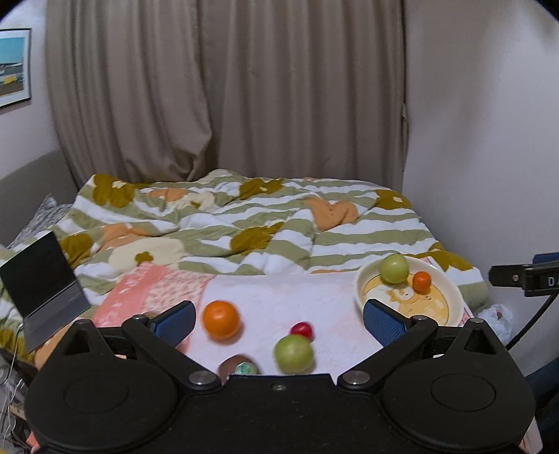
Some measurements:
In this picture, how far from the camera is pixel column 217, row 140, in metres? Around 1.369 m.
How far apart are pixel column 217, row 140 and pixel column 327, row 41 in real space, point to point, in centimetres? Roughly 83.9 cm in a straight line.
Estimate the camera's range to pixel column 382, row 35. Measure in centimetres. About 101.3 cm.
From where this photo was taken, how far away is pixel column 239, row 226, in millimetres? 991 mm, roughly.
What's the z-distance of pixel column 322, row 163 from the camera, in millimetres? About 1498 mm.
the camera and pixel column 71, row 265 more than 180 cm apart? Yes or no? no
